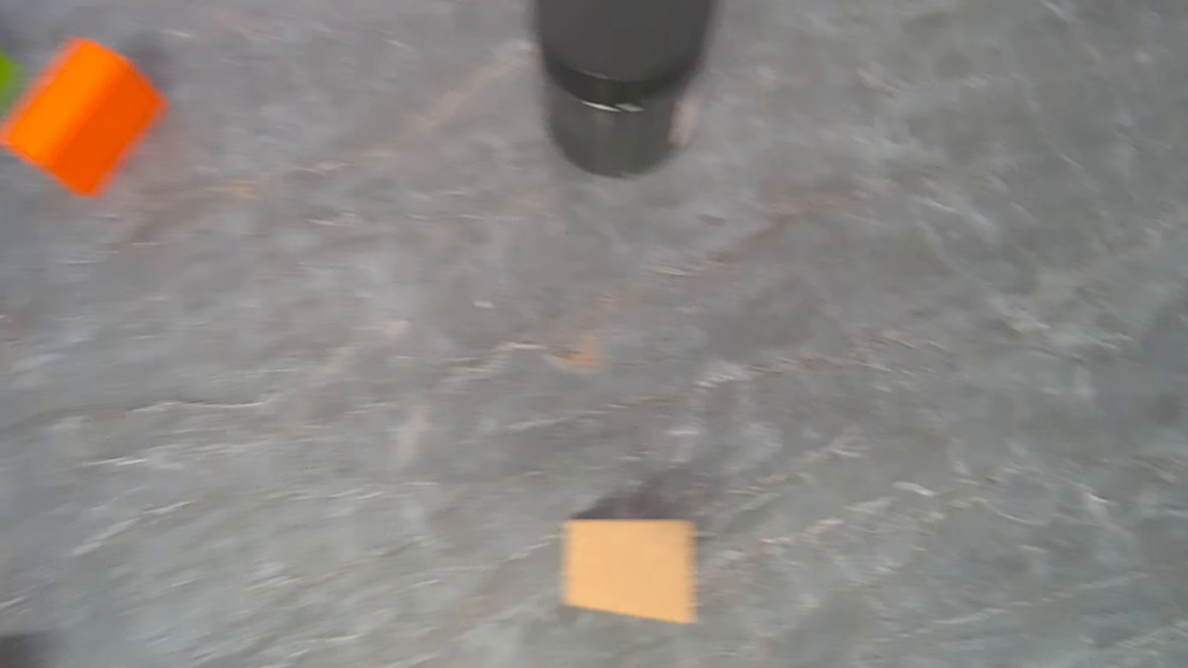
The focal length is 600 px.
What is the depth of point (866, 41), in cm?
27.7
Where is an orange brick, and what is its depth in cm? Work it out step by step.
Pixel: (88, 111)
Edges: (42, 168), (125, 58)
Size in pixels = √((125 - 42)² + (168 - 58)²) = 138 px
True size ≈ 6.2 cm
Depth = focal length · true size / size in pixels = 600 · 6.2 / 138 = 27.0 cm
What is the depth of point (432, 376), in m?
0.257
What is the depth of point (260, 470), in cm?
25.4
